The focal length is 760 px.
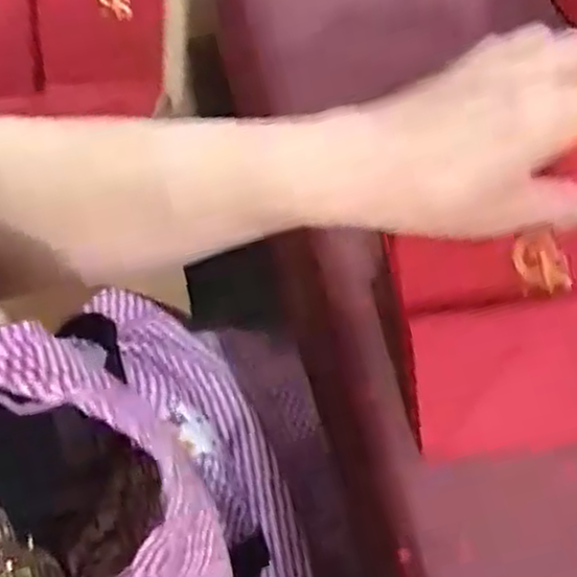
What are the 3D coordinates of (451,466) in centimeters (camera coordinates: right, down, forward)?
(8.1, 8.8, 36.5)

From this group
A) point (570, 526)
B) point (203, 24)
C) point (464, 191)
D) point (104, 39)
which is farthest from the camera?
point (104, 39)

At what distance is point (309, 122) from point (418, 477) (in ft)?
0.573

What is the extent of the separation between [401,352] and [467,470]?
2.64 inches

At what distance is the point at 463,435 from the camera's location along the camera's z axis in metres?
0.367

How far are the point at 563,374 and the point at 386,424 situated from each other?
92 mm

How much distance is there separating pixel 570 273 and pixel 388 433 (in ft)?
0.388

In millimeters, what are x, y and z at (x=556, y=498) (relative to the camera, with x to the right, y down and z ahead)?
(132, 103, 359)

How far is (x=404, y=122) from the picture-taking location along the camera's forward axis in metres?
0.325

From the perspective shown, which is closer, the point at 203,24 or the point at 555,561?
the point at 555,561

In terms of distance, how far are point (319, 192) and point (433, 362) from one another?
104mm

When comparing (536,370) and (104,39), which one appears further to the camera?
(104,39)

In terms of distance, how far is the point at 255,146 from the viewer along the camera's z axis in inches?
13.29

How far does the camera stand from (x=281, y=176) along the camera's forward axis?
33.1 centimetres

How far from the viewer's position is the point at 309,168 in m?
0.329

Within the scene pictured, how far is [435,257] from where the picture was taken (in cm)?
36.7

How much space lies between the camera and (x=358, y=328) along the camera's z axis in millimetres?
374

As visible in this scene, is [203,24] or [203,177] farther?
[203,24]

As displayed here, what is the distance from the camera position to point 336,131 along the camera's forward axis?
0.331 metres

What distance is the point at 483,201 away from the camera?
1.051ft

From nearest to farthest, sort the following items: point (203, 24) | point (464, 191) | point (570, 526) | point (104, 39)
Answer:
1. point (464, 191)
2. point (570, 526)
3. point (203, 24)
4. point (104, 39)

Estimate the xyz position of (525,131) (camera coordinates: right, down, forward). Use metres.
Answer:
(0.096, -0.063, 0.308)

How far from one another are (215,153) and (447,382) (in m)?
0.154
